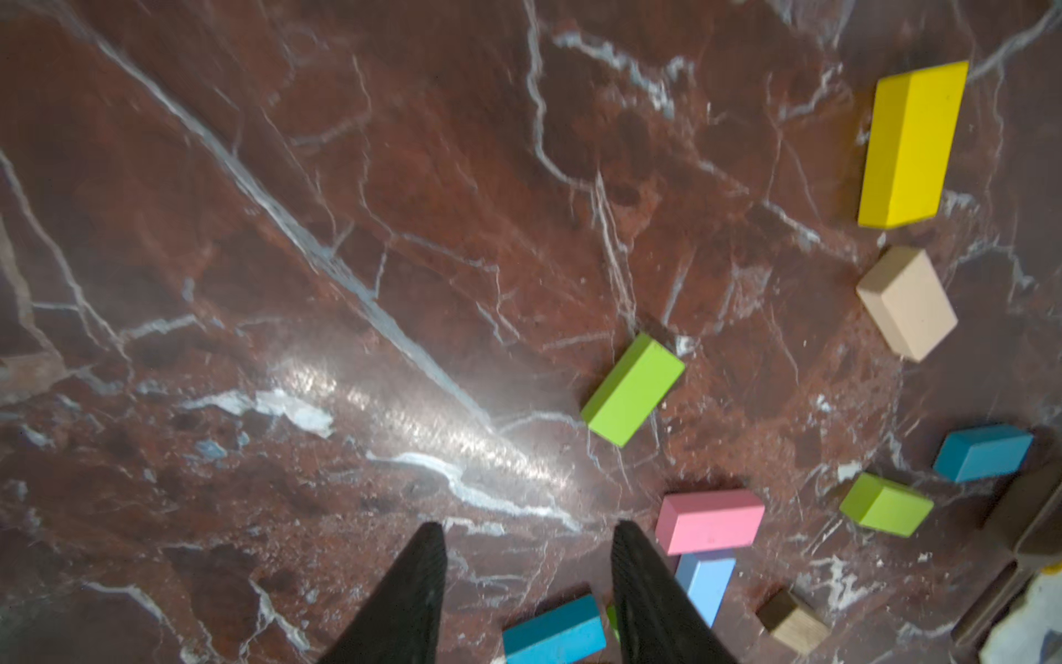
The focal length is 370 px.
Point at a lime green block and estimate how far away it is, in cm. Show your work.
Location: (647, 372)
Opposite edges: (599, 434), (664, 348)
Apparent span = sqrt((664 - 599)^2 + (434 - 348)^2) = 108 px
Actual span ≈ 5.0 cm
Depth = focal length * actual span / apparent span = 370 * 5.0 / 108 = 17.1 cm
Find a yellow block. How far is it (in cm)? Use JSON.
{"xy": [920, 98], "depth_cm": 15.9}
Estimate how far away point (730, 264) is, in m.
0.18
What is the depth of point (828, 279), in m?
0.20
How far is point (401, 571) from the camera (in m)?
0.08
